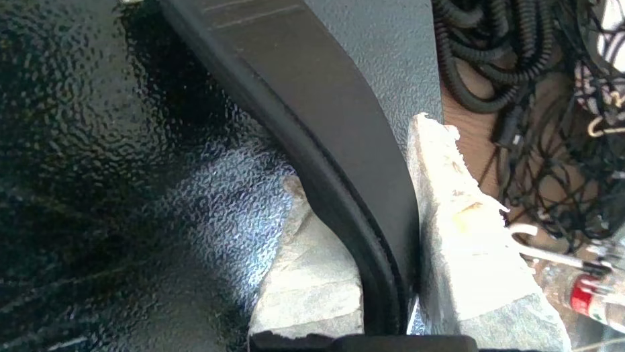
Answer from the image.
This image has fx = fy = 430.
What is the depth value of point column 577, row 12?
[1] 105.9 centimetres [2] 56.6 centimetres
2
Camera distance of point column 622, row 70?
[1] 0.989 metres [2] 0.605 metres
2
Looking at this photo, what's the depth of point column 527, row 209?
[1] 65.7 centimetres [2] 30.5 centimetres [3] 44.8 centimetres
1
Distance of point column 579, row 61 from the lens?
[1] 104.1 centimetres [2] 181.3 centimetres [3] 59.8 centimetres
3
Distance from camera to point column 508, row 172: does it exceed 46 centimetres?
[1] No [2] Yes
2
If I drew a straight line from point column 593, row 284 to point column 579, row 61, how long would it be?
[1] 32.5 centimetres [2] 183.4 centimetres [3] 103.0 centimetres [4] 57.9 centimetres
1
